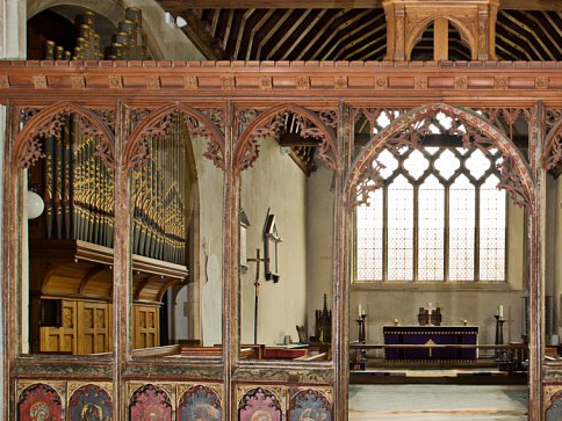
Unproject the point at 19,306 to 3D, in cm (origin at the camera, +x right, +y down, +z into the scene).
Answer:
(-155, 58, 554)

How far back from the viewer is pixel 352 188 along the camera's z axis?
5257mm

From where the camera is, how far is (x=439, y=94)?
510 centimetres

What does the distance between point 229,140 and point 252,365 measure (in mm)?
1345

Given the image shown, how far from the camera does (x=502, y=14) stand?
46.1 ft

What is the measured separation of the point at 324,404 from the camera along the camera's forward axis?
5.20 metres

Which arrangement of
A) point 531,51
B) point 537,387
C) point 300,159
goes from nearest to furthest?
point 537,387 < point 531,51 < point 300,159

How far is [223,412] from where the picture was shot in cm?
524

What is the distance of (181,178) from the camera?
10.4 m

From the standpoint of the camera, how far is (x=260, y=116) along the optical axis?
17.4ft

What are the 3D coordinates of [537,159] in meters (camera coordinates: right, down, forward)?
(1.51, -0.30, 5.03)

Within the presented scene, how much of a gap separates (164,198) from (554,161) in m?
5.25

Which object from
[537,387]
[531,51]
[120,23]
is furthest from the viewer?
[531,51]

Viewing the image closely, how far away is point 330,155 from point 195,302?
6.07 m

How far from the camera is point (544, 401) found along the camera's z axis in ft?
16.3

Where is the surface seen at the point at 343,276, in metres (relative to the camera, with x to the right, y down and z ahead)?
(0.37, 0.39, 5.18)

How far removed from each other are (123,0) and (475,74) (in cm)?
488

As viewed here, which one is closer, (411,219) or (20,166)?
(20,166)

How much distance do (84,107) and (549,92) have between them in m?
2.77

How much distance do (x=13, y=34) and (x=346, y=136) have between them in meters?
2.20

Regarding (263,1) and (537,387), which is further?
(263,1)

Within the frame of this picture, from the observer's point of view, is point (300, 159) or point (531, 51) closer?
point (531, 51)

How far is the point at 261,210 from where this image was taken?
1466cm
